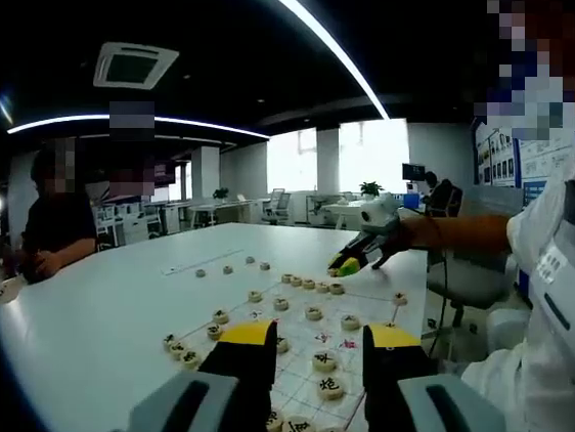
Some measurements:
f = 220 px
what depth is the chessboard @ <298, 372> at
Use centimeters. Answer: Roughly 19.2cm
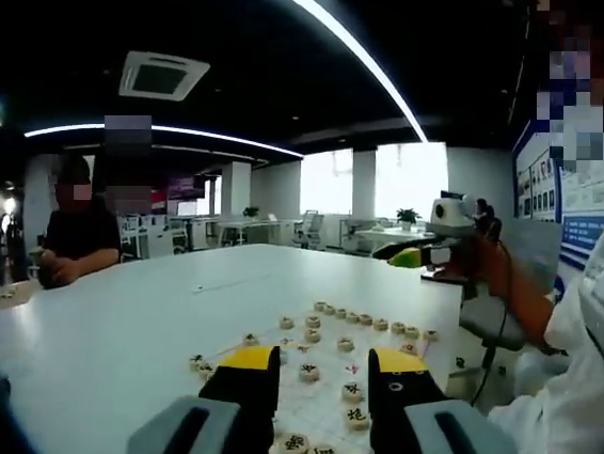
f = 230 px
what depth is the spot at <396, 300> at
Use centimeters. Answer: Roughly 48.1cm
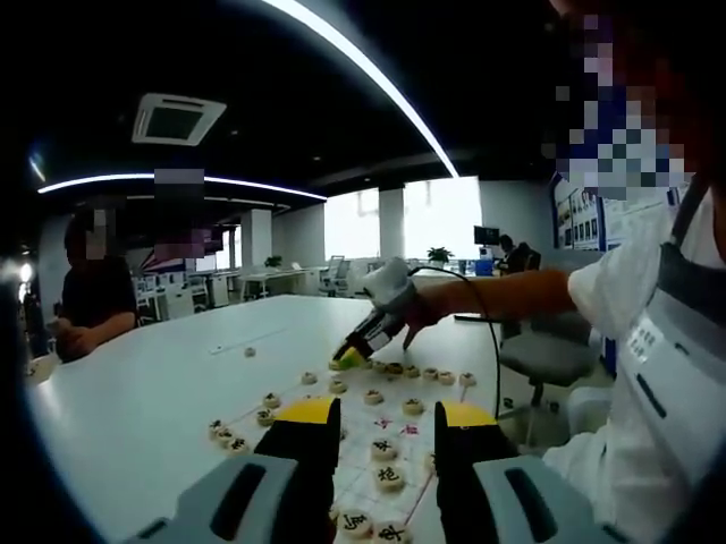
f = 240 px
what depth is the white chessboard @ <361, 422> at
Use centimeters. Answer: Roughly 26.5cm
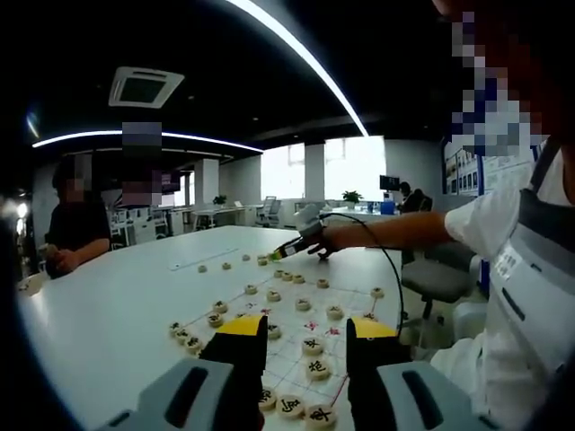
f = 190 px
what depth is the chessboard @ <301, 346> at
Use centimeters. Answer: Roughly 21.9cm
